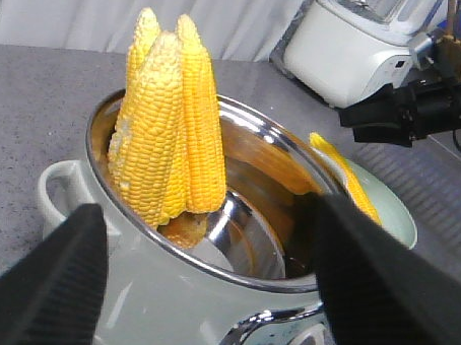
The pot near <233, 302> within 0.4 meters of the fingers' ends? yes
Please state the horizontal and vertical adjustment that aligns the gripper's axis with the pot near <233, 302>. 0.017 meters to the right, 0.159 meters down
